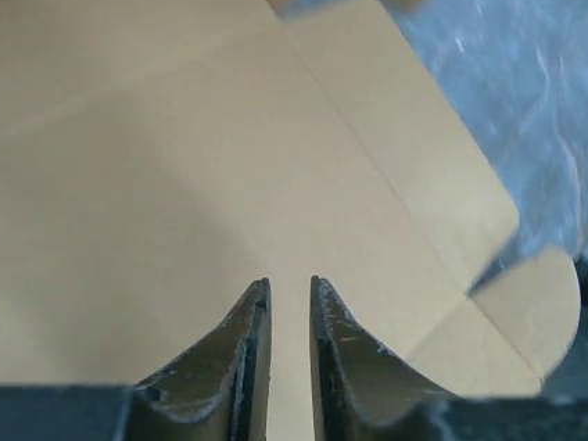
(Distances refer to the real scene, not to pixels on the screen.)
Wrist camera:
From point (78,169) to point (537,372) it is 9.9 in.
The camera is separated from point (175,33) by 10.4 in.
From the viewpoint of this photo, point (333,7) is 12.2 in away.
